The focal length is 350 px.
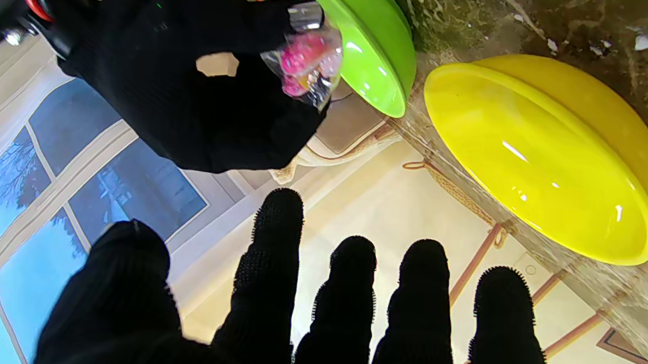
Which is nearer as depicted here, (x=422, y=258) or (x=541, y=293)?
(x=422, y=258)

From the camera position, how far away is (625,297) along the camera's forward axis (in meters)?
0.366

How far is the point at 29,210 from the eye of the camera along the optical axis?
2.207 feet

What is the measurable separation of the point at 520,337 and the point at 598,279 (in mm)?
388

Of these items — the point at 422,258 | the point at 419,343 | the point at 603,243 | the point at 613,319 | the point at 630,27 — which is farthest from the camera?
the point at 613,319

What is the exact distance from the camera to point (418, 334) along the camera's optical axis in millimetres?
93

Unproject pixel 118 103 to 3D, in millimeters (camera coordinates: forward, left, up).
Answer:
(169, 102, 39)

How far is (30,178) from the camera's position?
700mm

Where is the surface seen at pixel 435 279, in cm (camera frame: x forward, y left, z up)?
(11.4, -3.6, -3.2)

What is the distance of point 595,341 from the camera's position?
50.6 centimetres

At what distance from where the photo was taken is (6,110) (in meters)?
0.787

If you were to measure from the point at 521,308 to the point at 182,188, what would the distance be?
603 mm

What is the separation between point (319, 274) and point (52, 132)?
66.0cm

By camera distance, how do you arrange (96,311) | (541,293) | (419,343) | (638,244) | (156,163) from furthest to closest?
(156,163) → (541,293) → (638,244) → (419,343) → (96,311)

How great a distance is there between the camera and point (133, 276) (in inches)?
2.56

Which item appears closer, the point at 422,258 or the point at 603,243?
the point at 422,258

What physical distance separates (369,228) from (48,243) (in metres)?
0.615

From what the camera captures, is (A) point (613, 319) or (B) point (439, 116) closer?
(B) point (439, 116)

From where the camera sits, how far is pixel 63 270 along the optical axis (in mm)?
611

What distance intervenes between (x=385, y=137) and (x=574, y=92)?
1.502 ft

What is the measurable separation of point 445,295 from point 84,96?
2.850 ft

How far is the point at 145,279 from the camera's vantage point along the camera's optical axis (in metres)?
0.066

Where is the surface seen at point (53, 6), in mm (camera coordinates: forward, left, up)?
(151, 120, 78)
